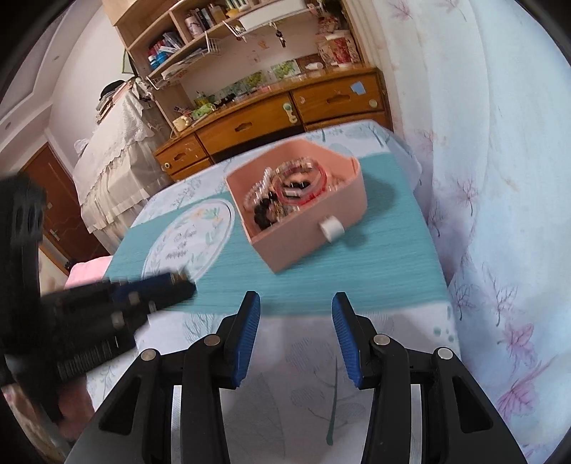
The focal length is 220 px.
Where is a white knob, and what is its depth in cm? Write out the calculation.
Location: (331, 228)
Edges: (326, 218), (338, 239)
Size in the image = √((338 - 326)² + (239 - 218)²) = 24 px
Physical size ≈ 2.1 cm
Distance from the camera = focal length × physical size / size in the image = 220 × 2.1 / 24 = 19.2 cm
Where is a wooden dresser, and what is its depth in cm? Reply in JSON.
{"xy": [285, 114], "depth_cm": 89.4}
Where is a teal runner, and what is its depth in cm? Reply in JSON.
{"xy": [357, 278], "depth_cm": 17.5}
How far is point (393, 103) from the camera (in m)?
0.63
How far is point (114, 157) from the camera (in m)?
1.31
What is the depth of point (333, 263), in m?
0.20
